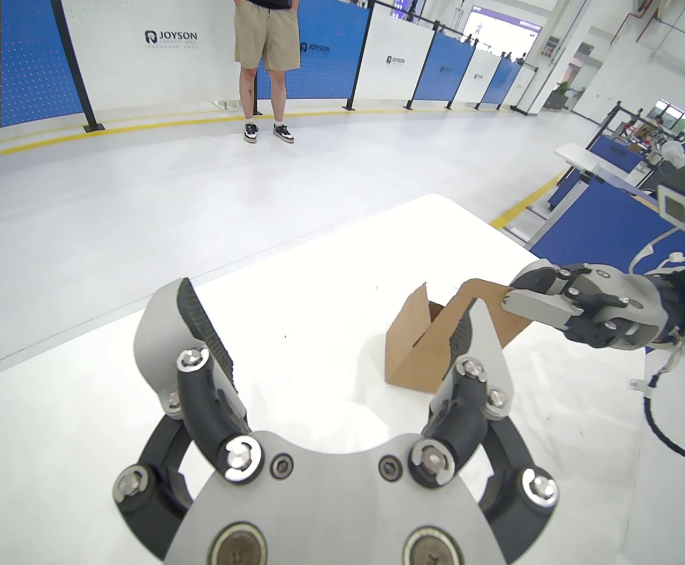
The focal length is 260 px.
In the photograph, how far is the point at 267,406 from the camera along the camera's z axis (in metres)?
0.282

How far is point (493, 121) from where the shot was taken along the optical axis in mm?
4906

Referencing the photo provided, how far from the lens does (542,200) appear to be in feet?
9.321

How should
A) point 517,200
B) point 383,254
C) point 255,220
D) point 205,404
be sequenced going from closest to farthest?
point 205,404 < point 383,254 < point 255,220 < point 517,200

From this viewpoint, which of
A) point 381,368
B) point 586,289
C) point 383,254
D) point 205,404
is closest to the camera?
point 205,404

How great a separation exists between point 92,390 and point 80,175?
6.439 feet

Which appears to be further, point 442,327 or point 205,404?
point 442,327

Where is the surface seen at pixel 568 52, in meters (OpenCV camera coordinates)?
(4.754, -4.755, 4.490)

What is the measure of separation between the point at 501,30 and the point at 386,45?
322.5 centimetres

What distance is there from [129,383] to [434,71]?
5217 mm

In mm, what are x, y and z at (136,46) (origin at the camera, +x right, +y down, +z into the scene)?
(-1425, -1751, 1667)

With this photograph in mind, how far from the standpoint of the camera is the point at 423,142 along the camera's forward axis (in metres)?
3.143

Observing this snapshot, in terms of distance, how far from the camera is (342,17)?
8.065 ft

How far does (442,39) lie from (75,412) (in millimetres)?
5218

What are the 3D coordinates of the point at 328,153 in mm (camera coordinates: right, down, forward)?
(-36, -1259, 2363)

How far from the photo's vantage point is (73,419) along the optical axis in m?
0.232

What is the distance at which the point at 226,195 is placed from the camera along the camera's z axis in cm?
163.7

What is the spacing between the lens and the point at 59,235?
1.170 meters

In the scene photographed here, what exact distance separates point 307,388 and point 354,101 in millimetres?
4198

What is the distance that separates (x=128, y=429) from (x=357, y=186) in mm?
2101

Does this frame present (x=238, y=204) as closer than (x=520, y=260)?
No

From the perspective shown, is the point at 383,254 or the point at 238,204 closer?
the point at 383,254

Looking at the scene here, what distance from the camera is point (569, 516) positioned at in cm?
26.0
